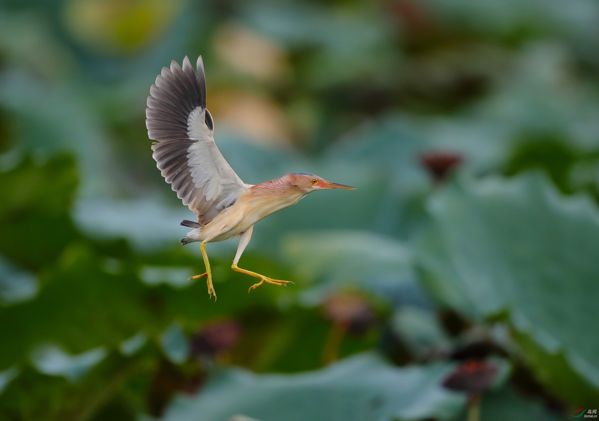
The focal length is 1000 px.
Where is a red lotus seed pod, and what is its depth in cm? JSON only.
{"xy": [471, 376], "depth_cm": 158.3}
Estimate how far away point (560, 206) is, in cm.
209.0
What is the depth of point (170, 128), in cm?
100.7
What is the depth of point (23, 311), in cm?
205.5
